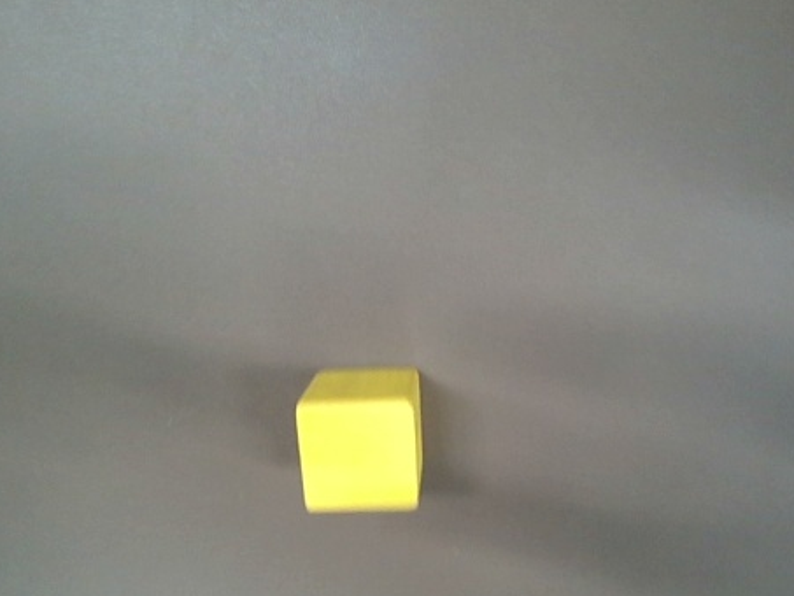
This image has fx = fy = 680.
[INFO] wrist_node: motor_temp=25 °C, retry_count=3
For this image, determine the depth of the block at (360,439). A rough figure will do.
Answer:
Roughly 28 cm.
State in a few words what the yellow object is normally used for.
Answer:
stacking and building in play
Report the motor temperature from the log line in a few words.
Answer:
25 °C
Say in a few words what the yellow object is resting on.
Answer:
a plain grey surface
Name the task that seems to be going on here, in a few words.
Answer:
possibly picking up a block
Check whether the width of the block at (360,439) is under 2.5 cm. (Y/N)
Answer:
N
